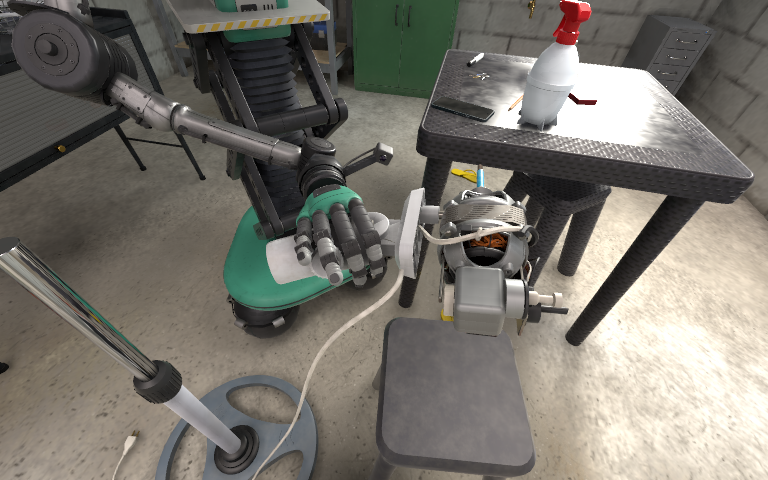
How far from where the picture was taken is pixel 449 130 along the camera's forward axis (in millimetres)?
774

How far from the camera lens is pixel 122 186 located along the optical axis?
1.69 m

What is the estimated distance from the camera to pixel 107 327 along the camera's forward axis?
40.9 centimetres

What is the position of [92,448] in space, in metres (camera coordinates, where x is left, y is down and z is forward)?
(0.797, 0.570, 0.880)

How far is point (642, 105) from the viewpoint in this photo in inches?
36.63

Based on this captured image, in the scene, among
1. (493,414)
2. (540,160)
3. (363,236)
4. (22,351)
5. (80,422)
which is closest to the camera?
(363,236)

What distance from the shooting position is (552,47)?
0.70 m

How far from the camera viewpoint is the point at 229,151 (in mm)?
820

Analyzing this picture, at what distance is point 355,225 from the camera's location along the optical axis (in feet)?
1.11

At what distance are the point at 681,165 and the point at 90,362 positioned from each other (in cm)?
172.8

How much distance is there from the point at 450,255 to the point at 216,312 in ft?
3.77

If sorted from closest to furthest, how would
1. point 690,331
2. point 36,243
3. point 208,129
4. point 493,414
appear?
point 208,129 < point 493,414 < point 690,331 < point 36,243

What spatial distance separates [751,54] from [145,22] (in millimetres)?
4154

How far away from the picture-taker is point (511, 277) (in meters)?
0.31

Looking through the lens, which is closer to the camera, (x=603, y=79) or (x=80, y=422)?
(x=80, y=422)

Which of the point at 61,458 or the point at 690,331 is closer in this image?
the point at 61,458

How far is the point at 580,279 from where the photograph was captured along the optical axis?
4.494 feet

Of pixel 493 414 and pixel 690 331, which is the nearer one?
pixel 493 414

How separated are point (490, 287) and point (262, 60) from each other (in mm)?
714

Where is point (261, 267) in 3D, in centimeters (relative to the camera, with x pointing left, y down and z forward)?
(38.7, 8.7, 101.6)

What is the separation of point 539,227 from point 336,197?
3.178 feet

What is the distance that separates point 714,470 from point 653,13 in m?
2.93

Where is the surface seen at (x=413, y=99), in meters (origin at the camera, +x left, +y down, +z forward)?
(-0.243, -1.157, 2.652)
